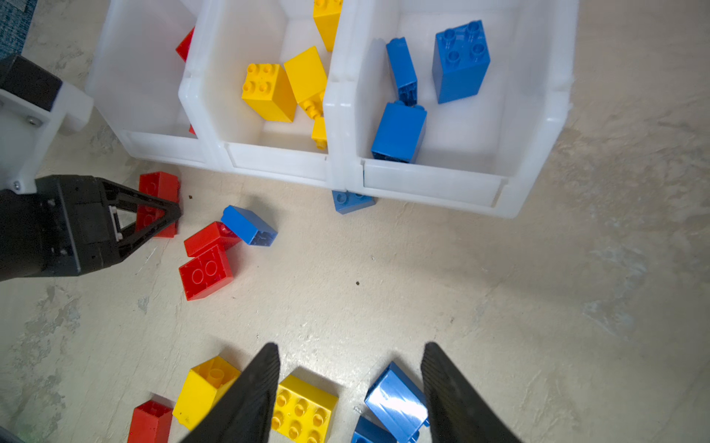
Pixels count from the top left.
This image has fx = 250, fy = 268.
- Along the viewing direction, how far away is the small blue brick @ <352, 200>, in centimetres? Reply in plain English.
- The small blue brick @ <352, 200> sits 20.9 cm from the camera.
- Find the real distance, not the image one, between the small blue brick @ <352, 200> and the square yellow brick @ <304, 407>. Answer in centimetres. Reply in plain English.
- The distance from the small blue brick @ <352, 200> to the square yellow brick @ <304, 407> is 15.6 cm.
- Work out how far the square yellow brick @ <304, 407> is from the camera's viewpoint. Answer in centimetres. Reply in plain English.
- The square yellow brick @ <304, 407> is at a depth of 19.3 cm.
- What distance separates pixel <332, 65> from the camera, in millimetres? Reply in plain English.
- From the viewpoint of this photo, pixel <332, 65> is 160 mm away.
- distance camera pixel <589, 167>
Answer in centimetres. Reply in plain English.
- From the viewpoint of this photo, pixel <589, 167> is 18.4 cm away.
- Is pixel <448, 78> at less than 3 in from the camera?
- no
